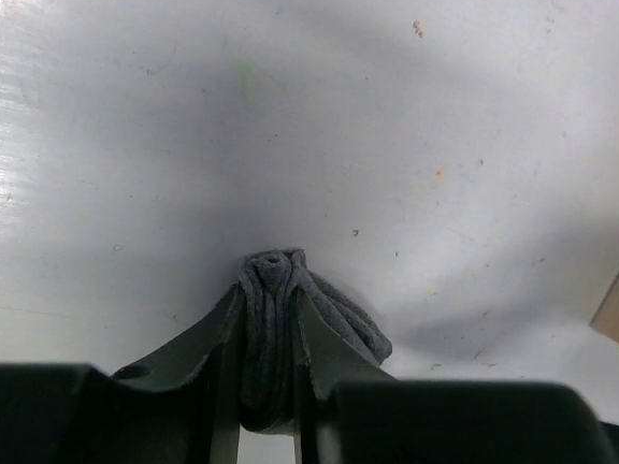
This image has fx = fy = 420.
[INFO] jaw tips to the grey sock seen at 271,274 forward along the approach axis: 0.6 centimeters
